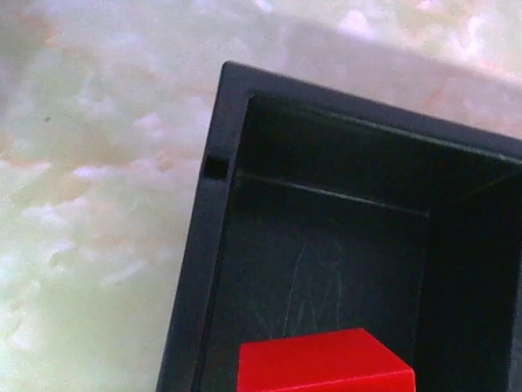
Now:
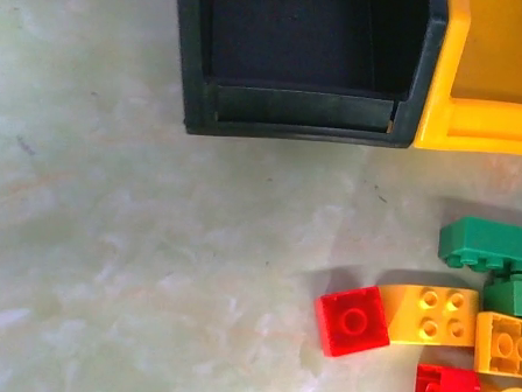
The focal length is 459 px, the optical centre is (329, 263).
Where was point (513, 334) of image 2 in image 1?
out of view
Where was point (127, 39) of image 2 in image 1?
[86, 386]
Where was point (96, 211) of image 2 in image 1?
out of view
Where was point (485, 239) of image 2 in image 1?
out of view
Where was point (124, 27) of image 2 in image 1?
[84, 369]
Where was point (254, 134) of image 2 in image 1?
out of view
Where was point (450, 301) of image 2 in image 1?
out of view
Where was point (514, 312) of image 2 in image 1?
out of view
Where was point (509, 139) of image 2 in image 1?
out of view
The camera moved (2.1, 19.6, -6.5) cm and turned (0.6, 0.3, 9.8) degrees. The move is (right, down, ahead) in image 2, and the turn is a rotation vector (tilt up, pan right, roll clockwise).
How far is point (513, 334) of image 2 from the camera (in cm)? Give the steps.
Same point in image 1: out of view, so can't triangulate
Estimated depth ~ 25.6 cm
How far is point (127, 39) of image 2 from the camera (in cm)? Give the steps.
Same point in image 1: (86, 386)
Lens distortion: small
With the camera's turn undone = (86, 386) rotated by (-0.6, -0.3, -9.8) degrees = (107, 432)
Disparity in y = 432 - 39 = 393 px
Pixels from centre = 432 - 263 = 169 px
Depth = (focal length * move down - pixels from centre * move ahead) / disparity = (459 * 19.6 - 169 * (-6.5)) / 393 = (8996.4 - (-1098.5)) / 393 = 10094.9 / 393 = 25.7 cm
